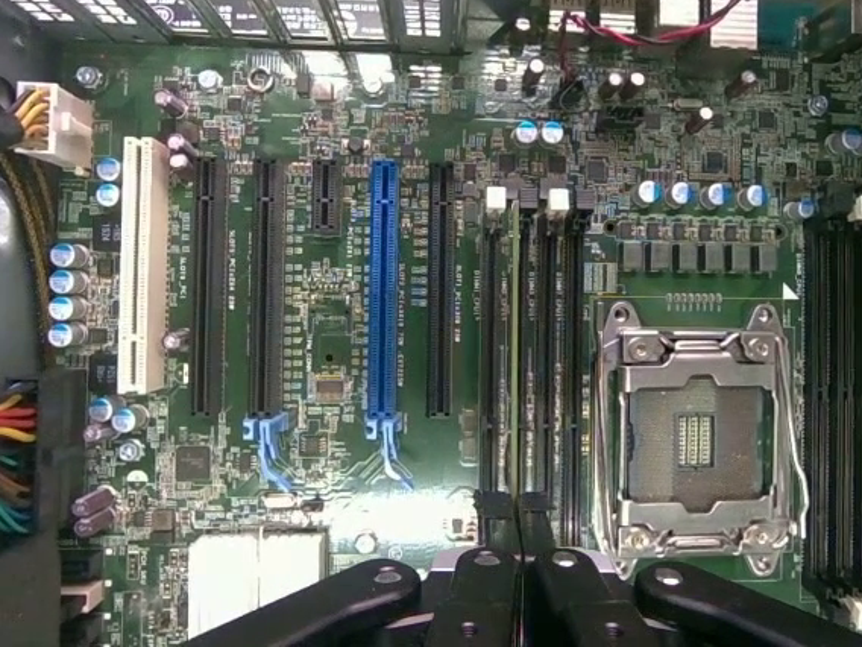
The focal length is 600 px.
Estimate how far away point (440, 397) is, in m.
0.218
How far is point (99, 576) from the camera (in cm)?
20.9
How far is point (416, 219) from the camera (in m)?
0.221
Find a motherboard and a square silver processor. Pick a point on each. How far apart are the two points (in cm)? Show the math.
Motherboard: at (592, 281), depth ≈ 22.5 cm
Square silver processor: at (692, 480), depth ≈ 22.3 cm
Gap across the image ≈ 8.4 cm
Depth gap = 22.5 - 22.3 = 0.2 cm
Straight-line distance = √(gap across the image² + depth gap²) = √(8.4² + 0.2²) = 8.4 cm
